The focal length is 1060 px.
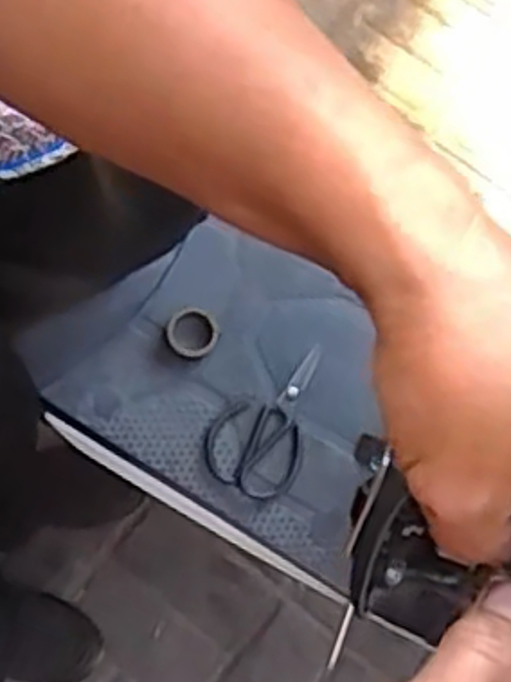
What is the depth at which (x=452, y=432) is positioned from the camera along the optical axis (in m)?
0.298

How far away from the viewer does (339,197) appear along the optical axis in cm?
29.4

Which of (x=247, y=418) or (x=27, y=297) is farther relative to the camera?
(x=247, y=418)

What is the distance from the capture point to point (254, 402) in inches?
38.41

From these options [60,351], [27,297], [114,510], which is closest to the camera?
[27,297]

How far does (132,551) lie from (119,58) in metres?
1.026

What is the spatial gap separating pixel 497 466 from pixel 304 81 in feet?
0.389

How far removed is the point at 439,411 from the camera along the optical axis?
0.979 ft

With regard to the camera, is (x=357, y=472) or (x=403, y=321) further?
(x=357, y=472)

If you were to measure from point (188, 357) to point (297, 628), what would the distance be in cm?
46.4

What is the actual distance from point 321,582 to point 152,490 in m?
0.177

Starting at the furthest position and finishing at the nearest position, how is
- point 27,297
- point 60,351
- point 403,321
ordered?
point 60,351 → point 27,297 → point 403,321

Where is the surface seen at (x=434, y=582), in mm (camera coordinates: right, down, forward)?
(61, 82, 368)

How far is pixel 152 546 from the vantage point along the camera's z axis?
127.3 centimetres

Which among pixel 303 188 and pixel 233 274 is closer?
pixel 303 188

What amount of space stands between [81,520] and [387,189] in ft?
3.328

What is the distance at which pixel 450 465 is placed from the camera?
302mm

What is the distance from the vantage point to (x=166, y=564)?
1277 mm

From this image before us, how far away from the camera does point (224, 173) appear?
31.0 centimetres

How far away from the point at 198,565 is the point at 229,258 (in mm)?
450

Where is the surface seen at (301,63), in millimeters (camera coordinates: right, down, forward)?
(13, -77, 298)

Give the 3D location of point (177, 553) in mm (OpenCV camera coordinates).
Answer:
(-95, 256, 1279)

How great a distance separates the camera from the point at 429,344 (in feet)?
0.968
